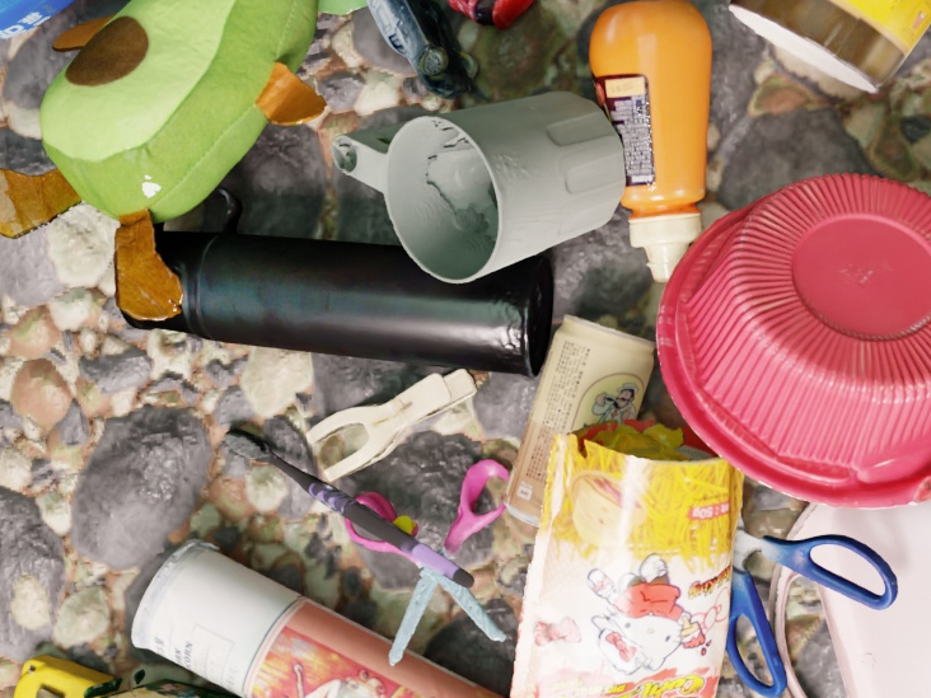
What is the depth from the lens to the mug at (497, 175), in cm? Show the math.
Edge pixels: (345, 174), (605, 112)
Real size parallel to the image plane ≈ 14.3 cm
Size in the image = sqrt((605 - 345)^2 + (174 - 112)^2) = 267 px
Focal length ≈ 1170 px
Distance from the camera = focal length * real size / size in the image = 1170 * 14.3 / 267 = 62.7 cm
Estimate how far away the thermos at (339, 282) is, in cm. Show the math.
Edge pixels: (158, 255), (552, 323)
Real size parallel to the image plane ≈ 22.9 cm
Size in the image = sqrt((552 - 158)^2 + (323 - 255)^2) = 400 px
Distance from the camera = focal length * real size / size in the image = 1170 * 22.9 / 400 = 67.0 cm
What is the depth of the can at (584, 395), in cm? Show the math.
Edge pixels: (596, 323), (532, 526)
Real size parallel to the image plane ≈ 12.0 cm
Size in the image = sqrt((596 - 532)^2 + (526 - 323)^2) = 213 px
Distance from the camera = focal length * real size / size in the image = 1170 * 12.0 / 213 = 65.9 cm
